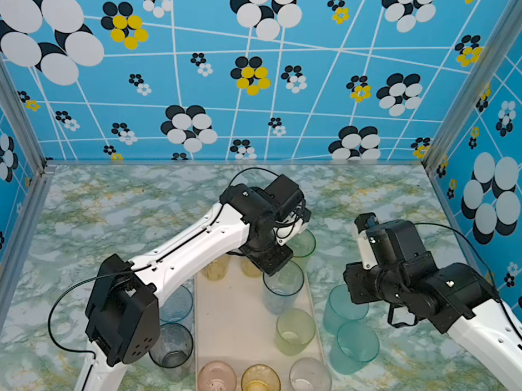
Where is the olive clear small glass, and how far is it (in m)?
(261, 386), 0.826 m
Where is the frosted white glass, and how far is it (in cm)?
(309, 383), 82.4 cm
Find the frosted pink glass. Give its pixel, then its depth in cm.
(217, 380), 83.1 cm
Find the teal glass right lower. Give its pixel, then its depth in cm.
(357, 344), 82.8 cm
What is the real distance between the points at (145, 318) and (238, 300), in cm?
47.4
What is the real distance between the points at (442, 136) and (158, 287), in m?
1.015
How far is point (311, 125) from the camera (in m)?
1.171
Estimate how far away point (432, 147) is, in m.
1.215
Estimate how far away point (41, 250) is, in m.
1.043
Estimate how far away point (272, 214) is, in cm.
62.4
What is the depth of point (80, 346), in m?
0.886
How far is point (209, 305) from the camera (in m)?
0.937
